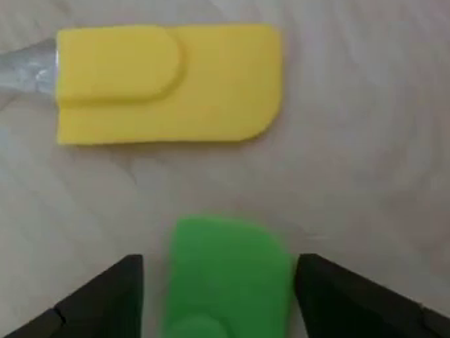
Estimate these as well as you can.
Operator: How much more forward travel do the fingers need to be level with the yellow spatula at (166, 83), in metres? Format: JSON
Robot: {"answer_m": 0.02}
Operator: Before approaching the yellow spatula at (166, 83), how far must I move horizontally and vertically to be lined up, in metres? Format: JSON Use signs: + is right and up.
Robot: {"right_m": -0.01, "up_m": 0.04}
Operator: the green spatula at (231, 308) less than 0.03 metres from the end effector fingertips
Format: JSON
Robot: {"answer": true}
